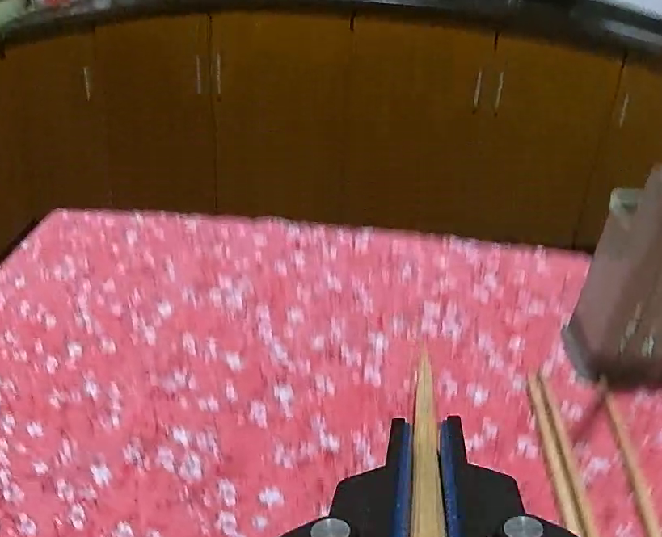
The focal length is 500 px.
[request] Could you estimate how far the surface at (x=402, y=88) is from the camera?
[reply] about 1.286 meters
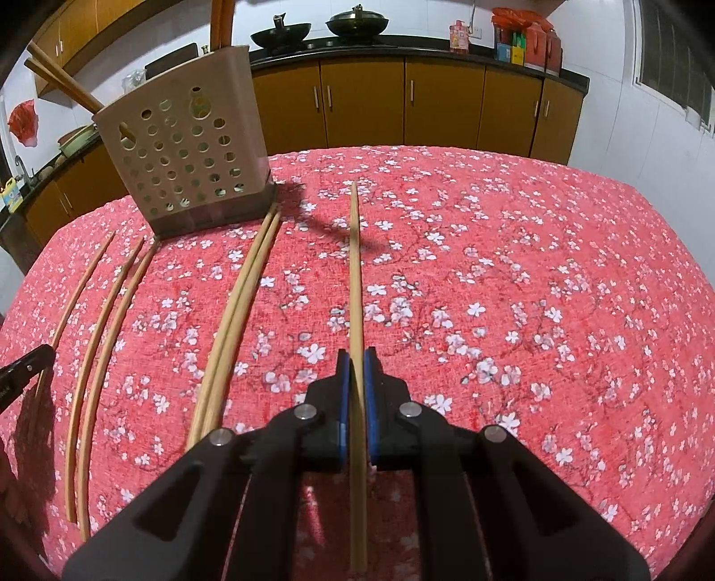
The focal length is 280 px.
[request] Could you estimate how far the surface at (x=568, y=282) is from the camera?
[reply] about 0.157 meters
